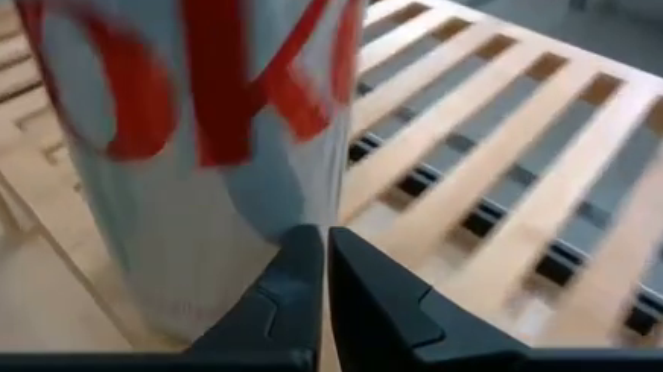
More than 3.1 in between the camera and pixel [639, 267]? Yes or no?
Yes.
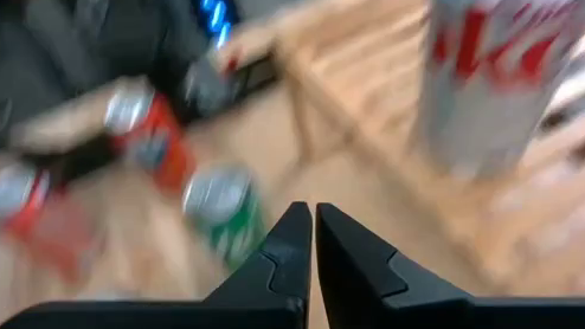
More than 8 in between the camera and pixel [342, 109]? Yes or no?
Yes.
